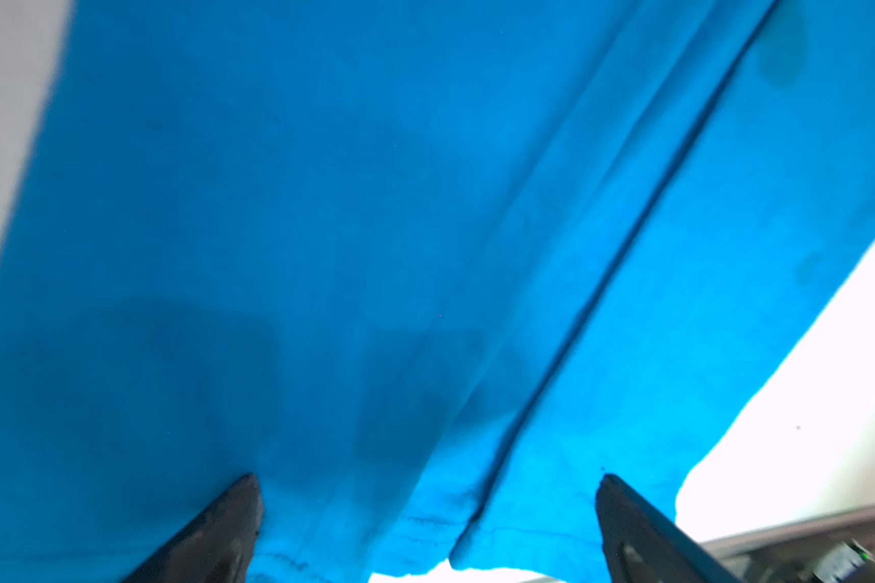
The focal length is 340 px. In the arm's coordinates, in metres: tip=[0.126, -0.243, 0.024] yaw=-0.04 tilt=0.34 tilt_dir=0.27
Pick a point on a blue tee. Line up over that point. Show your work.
Blue tee: at (358, 239)
Spot straight below the gripper: (407, 455)
Gap right in the picture ≈ -0.011 m
Gap up in the picture ≈ 0.064 m
Picture right, in the arm's axes = (cos(yaw), sin(yaw)) = (cos(-0.04), sin(-0.04)) = (0.999, -0.040)
Picture up, in the arm's axes = (-sin(yaw), cos(yaw)) = (0.040, 0.999)
Move = gap right * picture right + gap up * picture up = -0.011 * (0.999, -0.040) + 0.064 * (0.040, 0.999) = (-0.008, 0.064) m
Target = tip + move = (0.126, -0.243) + (-0.008, 0.064) = (0.118, -0.179) m
Length of the move = sqrt((-0.008)^2 + 0.064^2) = 0.064 m
Already lined up (within 0.02 m)? 0.064 >= 0.02, so no
